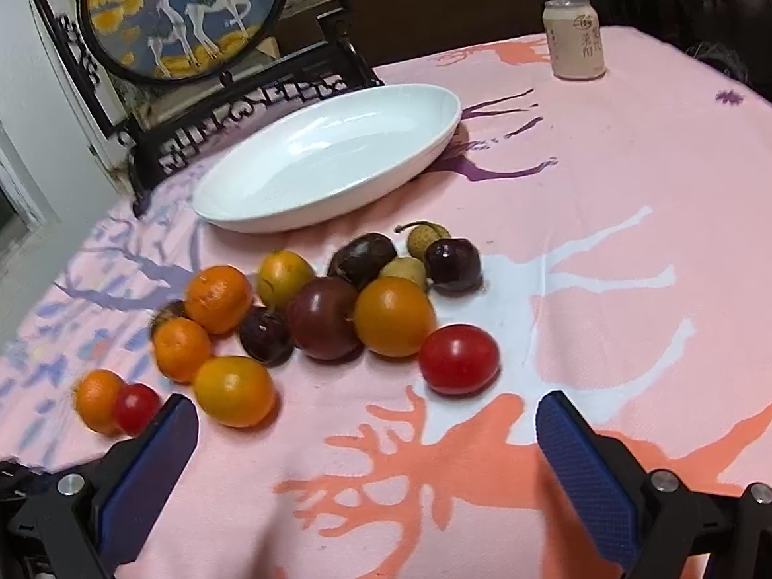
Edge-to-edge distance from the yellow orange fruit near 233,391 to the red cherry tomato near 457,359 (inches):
2.7
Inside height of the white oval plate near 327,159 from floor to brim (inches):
1.3
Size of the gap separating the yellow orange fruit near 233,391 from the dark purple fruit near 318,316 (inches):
0.8
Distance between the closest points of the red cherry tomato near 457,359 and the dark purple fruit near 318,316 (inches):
1.5
